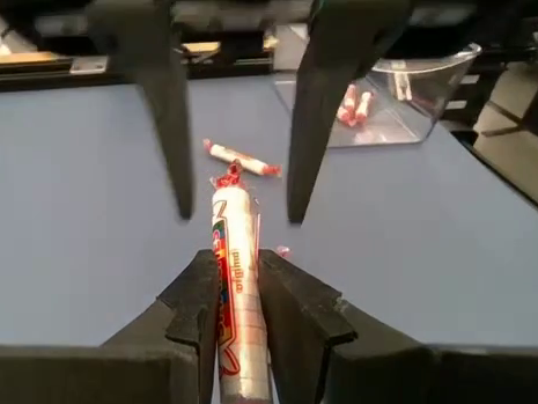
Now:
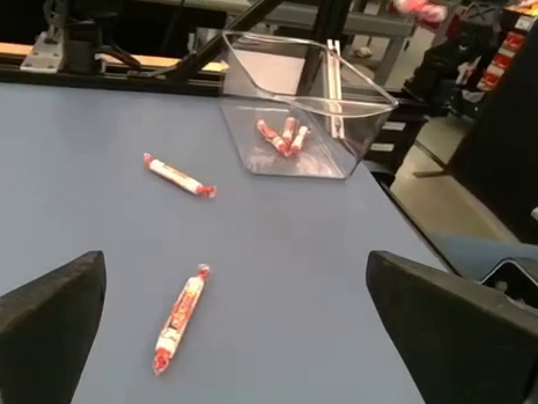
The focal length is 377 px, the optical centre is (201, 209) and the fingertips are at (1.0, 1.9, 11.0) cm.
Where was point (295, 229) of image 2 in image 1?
[374, 201]
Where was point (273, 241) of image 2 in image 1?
[352, 215]
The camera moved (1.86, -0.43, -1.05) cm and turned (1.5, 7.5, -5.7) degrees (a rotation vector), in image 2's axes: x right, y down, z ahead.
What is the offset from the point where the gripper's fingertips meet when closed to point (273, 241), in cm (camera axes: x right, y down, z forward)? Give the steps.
In image 1: (352, 215)
Lens distortion: small
With the camera's turn undone = (352, 215) rotated by (-1.5, -7.5, 5.7) degrees = (296, 236)
Parallax in x = 296 - 273 = 23 px
Pixels from centre = 296 - 201 = 95 px
Depth = (focal length * move right - pixels from centre * move ahead) / parallax = (377 * 1.86 - 95 * (-1.05)) / 23 = (701.22 - (-99.75)) / 23 = 800.97 / 23 = 34.8 cm
Right of the camera = (x - centre x) * depth / focal length = (273 - 201) * 34.8 / 377 = 6.6 cm
Down from the camera = (y - centre y) * depth / focal length = (241 - 209) * 34.8 / 377 = 3.0 cm
Offset = (right, down, depth) - fingertips = (6.6, 3.0, 34.8) - (1.0, 1.9, 11.0) = (5.6, 1.1, 23.8) cm
Between the fingers? no
